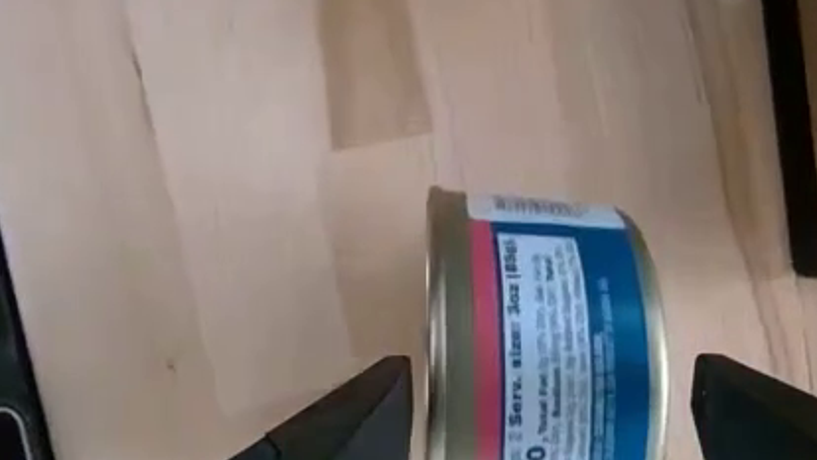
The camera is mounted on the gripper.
1. In your own frame, how far and which ways do you need to move to touch the blue-labelled tin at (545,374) in centimetres? Return JSON. Use signs: + is right and down and forward.
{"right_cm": -0.3, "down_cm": 0.0, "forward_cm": 0.3}
